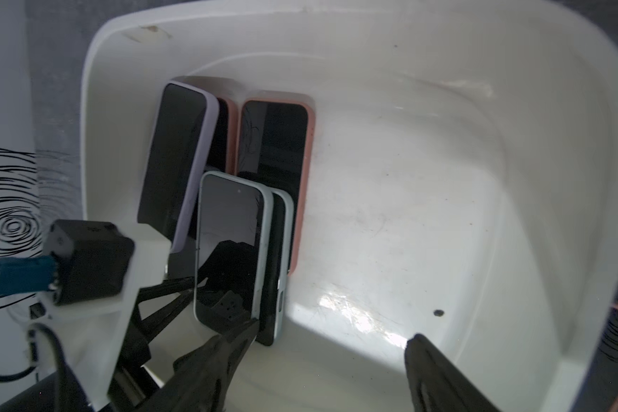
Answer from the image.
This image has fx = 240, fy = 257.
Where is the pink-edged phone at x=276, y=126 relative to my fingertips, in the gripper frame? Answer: 3.8 centimeters left, 5.8 centimeters up and 15.1 centimeters forward.
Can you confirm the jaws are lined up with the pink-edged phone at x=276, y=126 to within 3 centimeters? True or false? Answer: False.
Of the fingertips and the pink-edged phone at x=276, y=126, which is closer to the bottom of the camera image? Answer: The fingertips.
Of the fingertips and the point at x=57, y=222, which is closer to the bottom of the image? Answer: The fingertips.
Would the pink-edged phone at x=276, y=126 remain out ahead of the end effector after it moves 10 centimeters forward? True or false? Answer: True.
